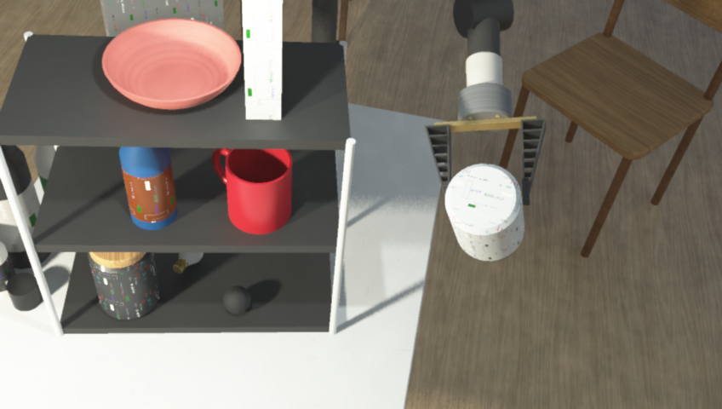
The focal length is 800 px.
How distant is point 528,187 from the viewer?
982mm

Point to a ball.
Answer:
(237, 299)

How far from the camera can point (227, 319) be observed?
116.0cm

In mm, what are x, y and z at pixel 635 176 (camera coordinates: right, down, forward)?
(961, -97, 2815)

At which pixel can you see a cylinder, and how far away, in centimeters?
(24,291), 113.6 centimeters

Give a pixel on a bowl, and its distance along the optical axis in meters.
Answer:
[171,62], 0.961 meters

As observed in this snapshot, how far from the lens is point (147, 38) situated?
95.7cm

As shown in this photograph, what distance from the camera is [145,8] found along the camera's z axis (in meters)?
1.30

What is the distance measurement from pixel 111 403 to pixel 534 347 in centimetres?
148.5

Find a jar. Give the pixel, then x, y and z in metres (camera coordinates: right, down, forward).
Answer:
(125, 283), at (-0.316, 0.106, 1.081)

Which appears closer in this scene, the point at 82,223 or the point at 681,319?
the point at 82,223

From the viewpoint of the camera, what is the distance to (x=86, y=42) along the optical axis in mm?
981

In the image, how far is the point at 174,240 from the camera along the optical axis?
40.03 inches

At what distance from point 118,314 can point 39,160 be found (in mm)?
252

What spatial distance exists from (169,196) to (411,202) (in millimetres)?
489

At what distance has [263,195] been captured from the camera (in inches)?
38.71

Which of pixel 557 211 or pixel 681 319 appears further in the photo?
pixel 557 211

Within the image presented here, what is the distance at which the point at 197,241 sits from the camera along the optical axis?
1019 millimetres

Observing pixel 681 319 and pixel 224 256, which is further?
pixel 681 319

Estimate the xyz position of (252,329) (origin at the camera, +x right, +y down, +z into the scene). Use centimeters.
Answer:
(-15.6, 18.0, 115.9)

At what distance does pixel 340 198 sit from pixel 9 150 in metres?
0.52
